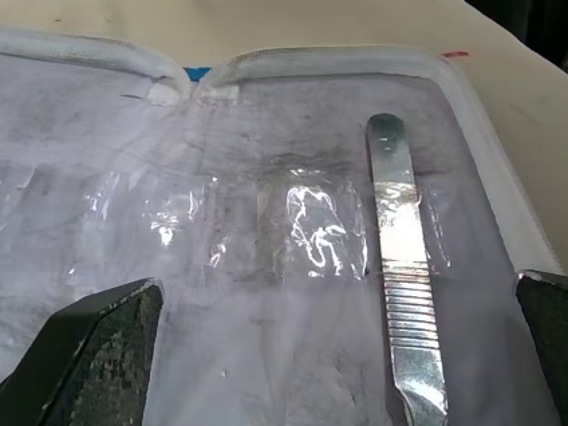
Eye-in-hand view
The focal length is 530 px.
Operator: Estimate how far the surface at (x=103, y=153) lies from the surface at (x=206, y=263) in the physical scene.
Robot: 4.6 cm.
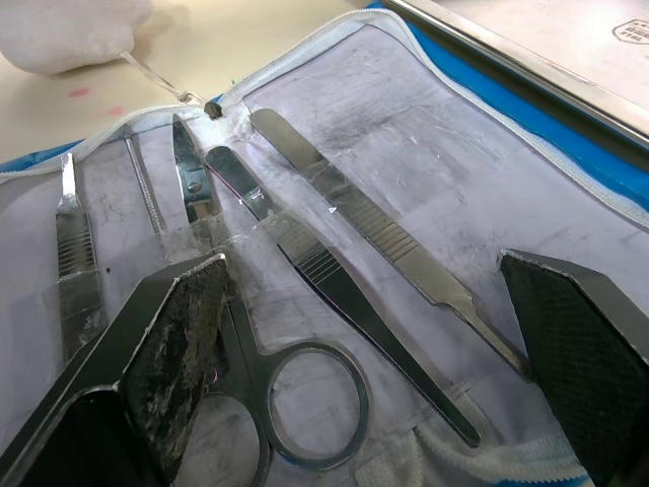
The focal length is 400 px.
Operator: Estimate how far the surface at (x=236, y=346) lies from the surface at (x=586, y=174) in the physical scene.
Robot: 11.3 cm.
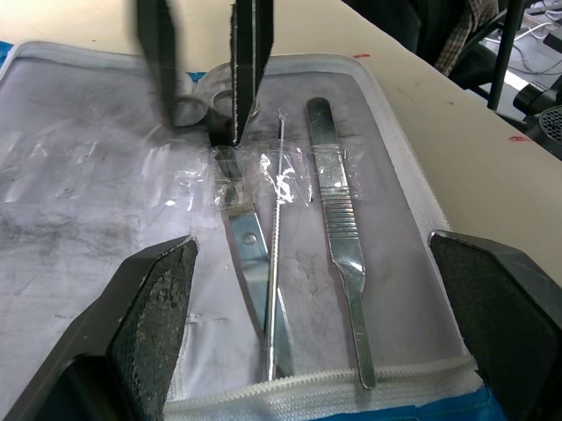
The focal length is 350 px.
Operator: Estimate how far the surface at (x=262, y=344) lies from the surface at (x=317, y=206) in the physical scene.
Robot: 4.6 cm.
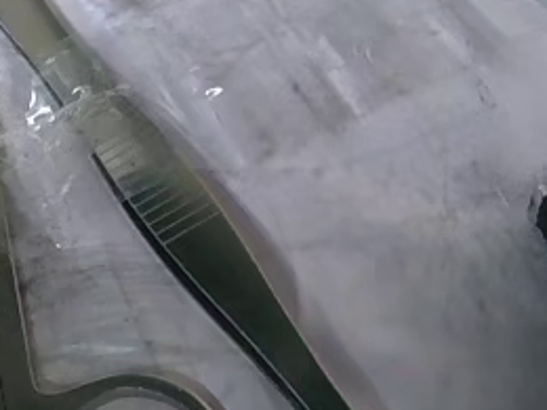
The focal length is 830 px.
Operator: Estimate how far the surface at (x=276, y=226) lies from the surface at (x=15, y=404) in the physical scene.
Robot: 3.9 cm.
